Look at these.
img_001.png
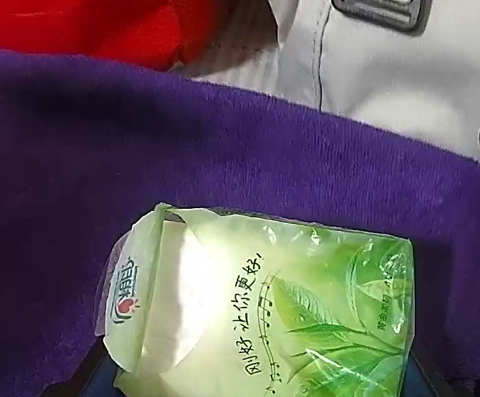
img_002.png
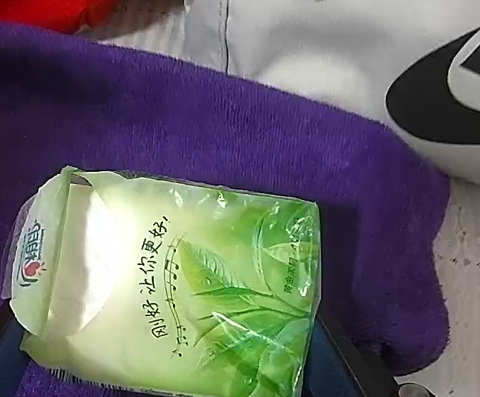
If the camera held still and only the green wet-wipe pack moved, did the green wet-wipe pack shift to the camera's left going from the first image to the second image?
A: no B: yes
B: yes
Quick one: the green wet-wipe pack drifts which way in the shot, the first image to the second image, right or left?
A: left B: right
A: left
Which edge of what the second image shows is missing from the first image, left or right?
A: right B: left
A: right
